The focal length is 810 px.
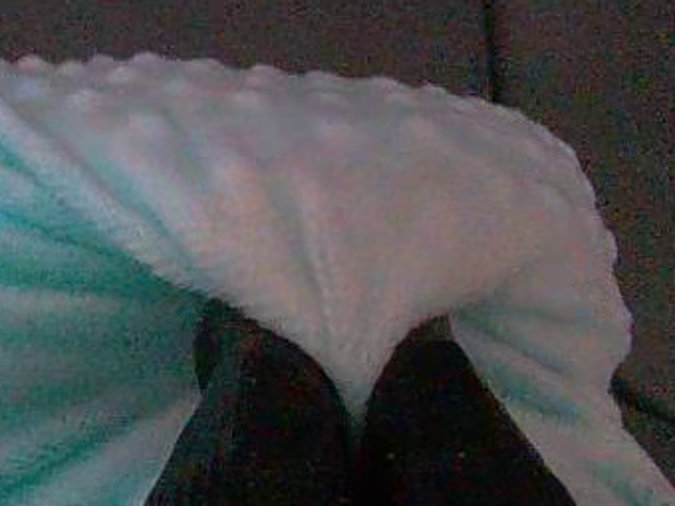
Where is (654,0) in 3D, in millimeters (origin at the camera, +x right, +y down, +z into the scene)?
(183, -147, 488)

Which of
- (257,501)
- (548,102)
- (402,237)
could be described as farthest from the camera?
(548,102)

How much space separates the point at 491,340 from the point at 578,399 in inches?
0.74

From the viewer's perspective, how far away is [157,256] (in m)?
0.090

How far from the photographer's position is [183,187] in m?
0.092

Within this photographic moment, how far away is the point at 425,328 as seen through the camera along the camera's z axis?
0.275ft

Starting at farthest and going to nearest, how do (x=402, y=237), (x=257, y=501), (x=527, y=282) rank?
(x=527, y=282) → (x=402, y=237) → (x=257, y=501)

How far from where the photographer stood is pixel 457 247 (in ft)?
0.317

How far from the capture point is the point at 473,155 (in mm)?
116

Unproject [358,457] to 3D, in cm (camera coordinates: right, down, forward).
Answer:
(0.2, 1.9, 7.4)

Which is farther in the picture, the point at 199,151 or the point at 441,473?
the point at 199,151

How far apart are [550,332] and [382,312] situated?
5.1 cm

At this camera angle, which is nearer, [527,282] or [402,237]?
[402,237]

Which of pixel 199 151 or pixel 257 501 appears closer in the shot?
pixel 257 501

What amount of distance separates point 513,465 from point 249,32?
39.2 centimetres

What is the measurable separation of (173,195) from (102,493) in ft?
0.120

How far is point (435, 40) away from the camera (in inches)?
17.95

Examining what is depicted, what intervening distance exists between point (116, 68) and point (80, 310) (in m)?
0.045

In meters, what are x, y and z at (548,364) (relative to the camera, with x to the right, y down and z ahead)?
(0.031, 0.017, 0.124)

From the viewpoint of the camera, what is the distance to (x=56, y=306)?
100 millimetres

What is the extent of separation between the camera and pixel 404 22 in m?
0.459

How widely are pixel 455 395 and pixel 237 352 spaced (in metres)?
0.020

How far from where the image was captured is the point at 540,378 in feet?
0.393
